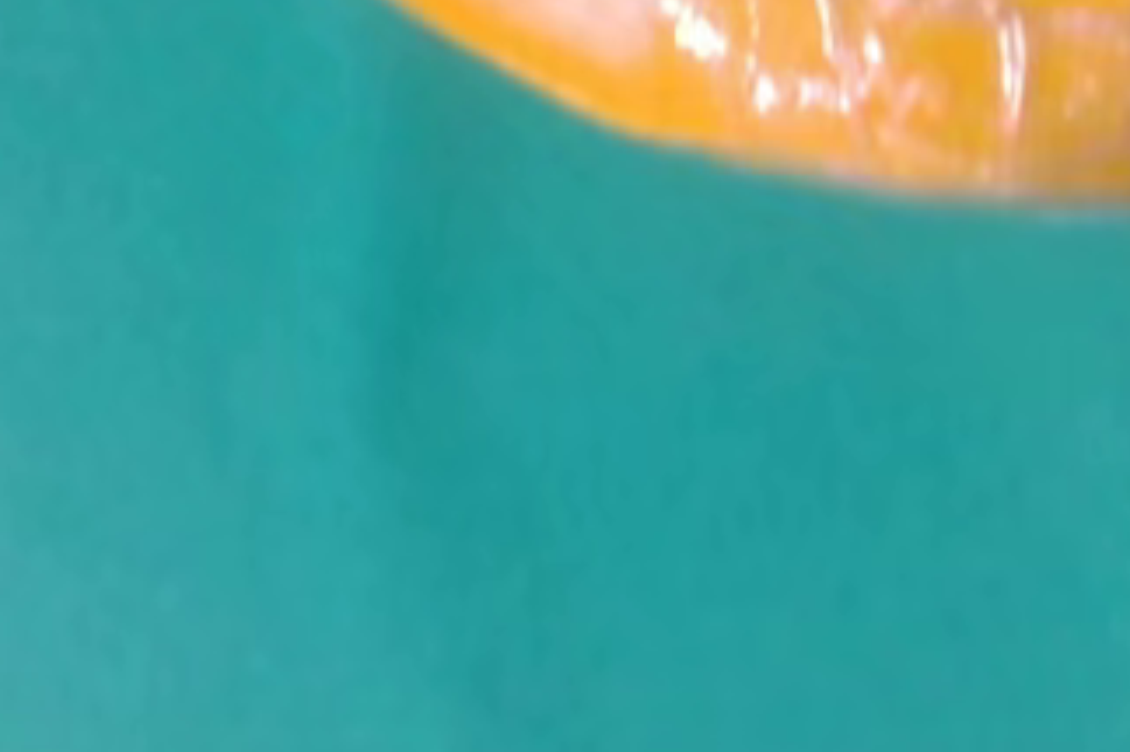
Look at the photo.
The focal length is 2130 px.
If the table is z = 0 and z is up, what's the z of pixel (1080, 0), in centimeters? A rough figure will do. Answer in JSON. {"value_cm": 3}
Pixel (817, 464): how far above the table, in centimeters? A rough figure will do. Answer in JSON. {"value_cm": 0}
